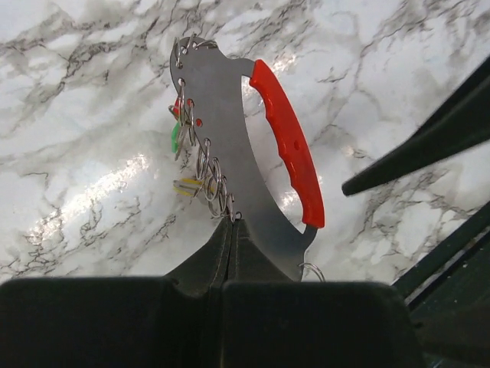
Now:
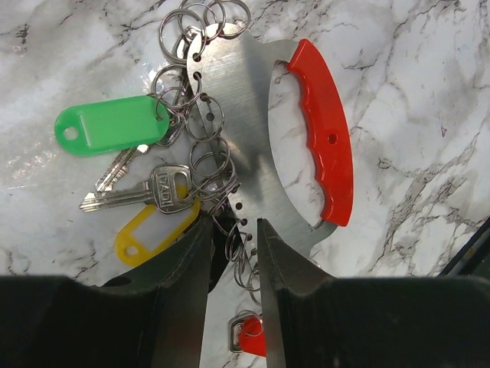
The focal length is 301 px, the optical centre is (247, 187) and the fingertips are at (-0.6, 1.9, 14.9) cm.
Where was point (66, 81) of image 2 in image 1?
[127, 100]
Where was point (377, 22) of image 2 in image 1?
[344, 47]
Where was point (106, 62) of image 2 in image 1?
[149, 87]
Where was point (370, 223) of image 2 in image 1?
[348, 202]
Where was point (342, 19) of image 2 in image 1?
[314, 47]
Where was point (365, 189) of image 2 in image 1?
[342, 175]
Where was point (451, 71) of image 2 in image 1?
[421, 78]
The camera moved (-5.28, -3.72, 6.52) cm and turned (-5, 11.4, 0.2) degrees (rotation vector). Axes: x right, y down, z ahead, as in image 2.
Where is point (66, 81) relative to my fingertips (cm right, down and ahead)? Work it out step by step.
Same point in image 1: (127, 100)
Lens distortion: small, but the shift is too small to rely on once the turn is undone
Estimated depth ≈ 13.0 cm
Right of the camera = (x - centre x) * depth / focal length = (66 - 247) * 13.0 / 301 = -7.8 cm
Down from the camera = (y - centre y) * depth / focal length = (81 - 187) * 13.0 / 301 = -4.6 cm
From the fingertips = (right, down, depth) - fingertips = (-7.8, -4.6, 13.0) - (-0.6, 1.9, 14.9) = (-7.2, -6.5, -1.9) cm
Between the fingers? no
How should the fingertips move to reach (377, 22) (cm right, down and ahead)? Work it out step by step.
Same point in image 1: (344, 47)
Lens distortion: small
With the camera's turn undone = (344, 47) rotated by (5, -11.4, -0.2) degrees = (283, 20)
Parallax in x = 283 - 377 = -94 px
Pixels from centre = 283 - 247 = 36 px
Depth = (focal length * move right - pixels from centre * move ahead) / parallax = (301 * (-5.28) - 36 * 6.52) / (-94) = (-1589.28 - 234.72) / (-94) = -1824 / (-94) = 19.4 cm
Right of the camera ≈ 8.5 cm
Down from the camera ≈ -10.8 cm
From the fingertips = (right, down, depth) - fingertips = (8.5, -10.8, 19.4) - (-0.6, 1.9, 14.9) = (9.1, -12.7, 4.5) cm
Between the fingers? no
